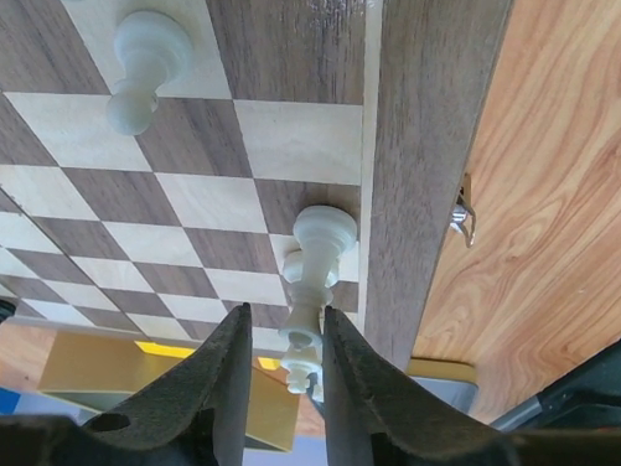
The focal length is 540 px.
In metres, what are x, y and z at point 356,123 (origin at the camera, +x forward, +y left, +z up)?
(0.125, -0.010, 0.025)

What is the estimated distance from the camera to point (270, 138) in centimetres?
13.4

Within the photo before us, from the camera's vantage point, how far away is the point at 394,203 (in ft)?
0.499

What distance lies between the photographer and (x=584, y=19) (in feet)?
0.401

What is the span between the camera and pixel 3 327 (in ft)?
1.426

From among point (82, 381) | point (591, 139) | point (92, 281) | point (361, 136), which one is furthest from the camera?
point (82, 381)

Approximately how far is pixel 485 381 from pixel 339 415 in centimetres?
29.9

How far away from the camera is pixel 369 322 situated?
23.3 cm

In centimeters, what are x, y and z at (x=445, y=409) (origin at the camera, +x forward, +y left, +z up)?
(8.1, -2.0, -2.7)

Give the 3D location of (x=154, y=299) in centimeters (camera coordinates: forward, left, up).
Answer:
(24.5, 7.2, -3.1)

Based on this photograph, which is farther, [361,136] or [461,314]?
[461,314]

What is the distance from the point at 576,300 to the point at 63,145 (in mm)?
217

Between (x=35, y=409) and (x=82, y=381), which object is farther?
(x=35, y=409)

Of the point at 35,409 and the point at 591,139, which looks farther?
the point at 35,409

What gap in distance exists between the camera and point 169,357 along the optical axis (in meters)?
0.338

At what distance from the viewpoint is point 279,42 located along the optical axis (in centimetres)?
10.8

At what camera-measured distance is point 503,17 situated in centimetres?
9.7

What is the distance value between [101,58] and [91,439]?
10.3 centimetres

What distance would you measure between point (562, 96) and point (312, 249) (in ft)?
0.253

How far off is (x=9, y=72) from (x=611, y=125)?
155 mm

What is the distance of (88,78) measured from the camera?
0.123 m

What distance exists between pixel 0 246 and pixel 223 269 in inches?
3.77

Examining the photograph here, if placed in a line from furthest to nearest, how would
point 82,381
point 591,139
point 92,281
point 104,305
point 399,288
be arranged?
1. point 82,381
2. point 104,305
3. point 92,281
4. point 399,288
5. point 591,139
